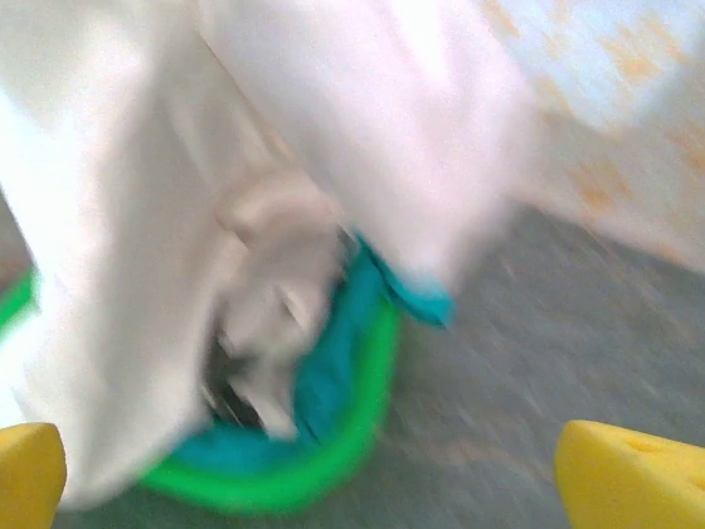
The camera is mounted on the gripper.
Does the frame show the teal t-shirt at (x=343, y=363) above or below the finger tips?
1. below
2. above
2
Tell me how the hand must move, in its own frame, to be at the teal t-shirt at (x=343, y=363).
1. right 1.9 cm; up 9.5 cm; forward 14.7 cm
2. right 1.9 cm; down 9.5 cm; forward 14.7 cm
2
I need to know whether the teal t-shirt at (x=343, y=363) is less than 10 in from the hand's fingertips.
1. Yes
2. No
1
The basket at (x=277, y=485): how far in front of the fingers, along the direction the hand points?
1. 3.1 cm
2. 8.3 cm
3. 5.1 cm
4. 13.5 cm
2
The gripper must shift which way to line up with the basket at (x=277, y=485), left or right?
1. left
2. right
1
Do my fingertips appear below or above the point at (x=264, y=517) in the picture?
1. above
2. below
1
